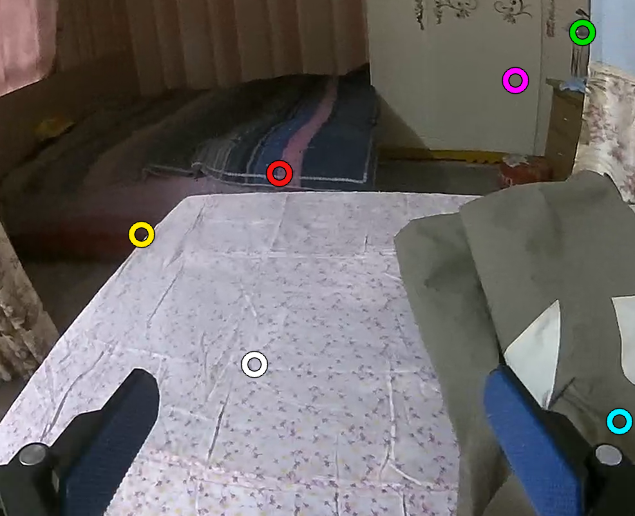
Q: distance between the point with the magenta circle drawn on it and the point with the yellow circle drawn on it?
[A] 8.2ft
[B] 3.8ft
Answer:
[A]
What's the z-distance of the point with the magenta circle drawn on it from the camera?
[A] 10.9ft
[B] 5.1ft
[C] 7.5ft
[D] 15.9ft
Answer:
[C]
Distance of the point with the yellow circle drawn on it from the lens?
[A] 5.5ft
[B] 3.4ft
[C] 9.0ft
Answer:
[A]
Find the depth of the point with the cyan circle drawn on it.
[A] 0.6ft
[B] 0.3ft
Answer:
[A]
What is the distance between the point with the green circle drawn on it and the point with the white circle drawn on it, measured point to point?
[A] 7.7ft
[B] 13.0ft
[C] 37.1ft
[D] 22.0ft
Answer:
[A]
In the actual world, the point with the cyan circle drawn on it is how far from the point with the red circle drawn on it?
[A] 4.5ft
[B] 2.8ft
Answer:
[A]
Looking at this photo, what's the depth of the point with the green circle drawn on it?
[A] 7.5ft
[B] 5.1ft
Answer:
[B]
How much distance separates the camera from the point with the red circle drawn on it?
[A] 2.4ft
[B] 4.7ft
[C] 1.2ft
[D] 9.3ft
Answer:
[B]
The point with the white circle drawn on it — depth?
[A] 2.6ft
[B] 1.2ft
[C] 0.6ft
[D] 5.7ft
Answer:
[B]
